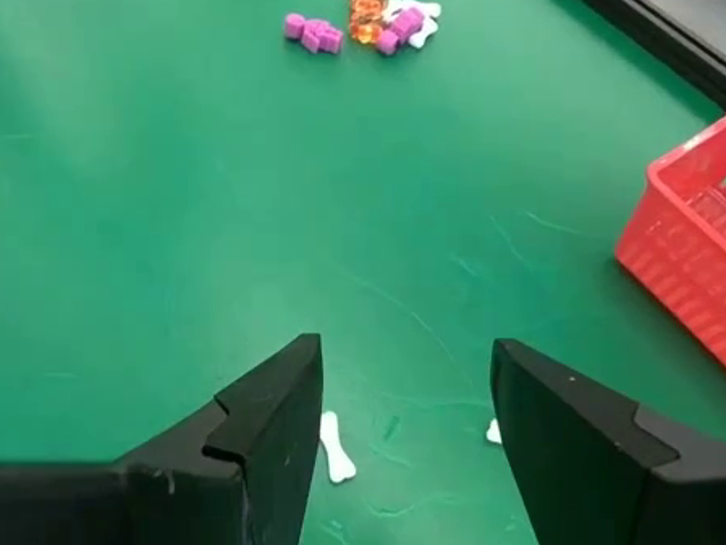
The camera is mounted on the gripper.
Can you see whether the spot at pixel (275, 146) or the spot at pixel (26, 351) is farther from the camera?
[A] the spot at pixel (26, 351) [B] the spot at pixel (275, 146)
B
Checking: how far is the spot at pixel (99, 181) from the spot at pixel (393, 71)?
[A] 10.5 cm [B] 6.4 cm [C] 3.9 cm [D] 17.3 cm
D
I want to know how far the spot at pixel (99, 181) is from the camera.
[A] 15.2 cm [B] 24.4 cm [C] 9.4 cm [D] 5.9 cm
B
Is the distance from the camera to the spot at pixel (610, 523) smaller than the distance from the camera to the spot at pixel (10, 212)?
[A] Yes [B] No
A
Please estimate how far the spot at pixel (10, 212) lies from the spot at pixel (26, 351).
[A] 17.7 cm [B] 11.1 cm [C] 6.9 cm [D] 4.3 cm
C
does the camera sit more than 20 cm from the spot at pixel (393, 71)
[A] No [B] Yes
B
